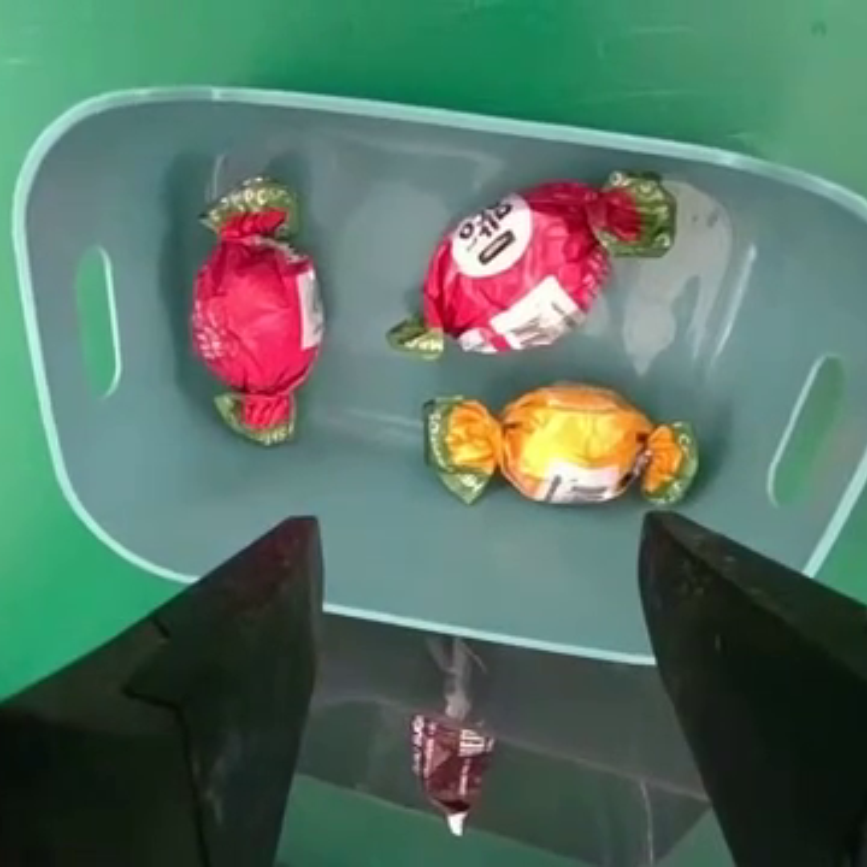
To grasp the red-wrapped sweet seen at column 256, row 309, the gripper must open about 0.029 meters.
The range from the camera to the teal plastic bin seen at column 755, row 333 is 0.176 meters.
